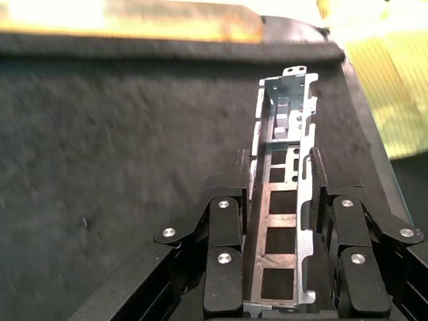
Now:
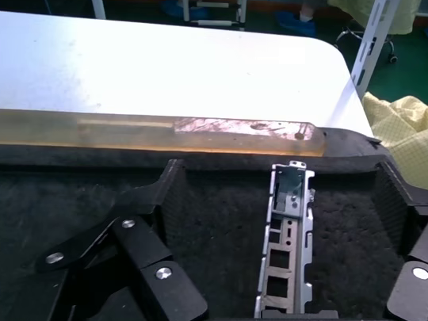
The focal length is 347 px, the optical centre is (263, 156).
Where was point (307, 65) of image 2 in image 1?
out of view
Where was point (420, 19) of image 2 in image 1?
out of view
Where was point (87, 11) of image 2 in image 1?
out of view
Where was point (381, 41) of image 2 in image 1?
out of view
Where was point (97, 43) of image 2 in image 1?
out of view
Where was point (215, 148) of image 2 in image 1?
[119, 31]
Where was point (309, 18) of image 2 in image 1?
out of view
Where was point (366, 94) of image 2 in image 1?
out of view
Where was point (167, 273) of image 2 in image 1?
on the gripper
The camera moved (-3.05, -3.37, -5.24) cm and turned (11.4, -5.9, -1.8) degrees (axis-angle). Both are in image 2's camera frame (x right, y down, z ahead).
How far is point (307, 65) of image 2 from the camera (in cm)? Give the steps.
Match in image 1: out of view, so can't triangulate
Depth ≈ 49.9 cm
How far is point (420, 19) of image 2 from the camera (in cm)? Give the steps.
Match in image 1: out of view, so can't triangulate
Depth ≈ 255.1 cm
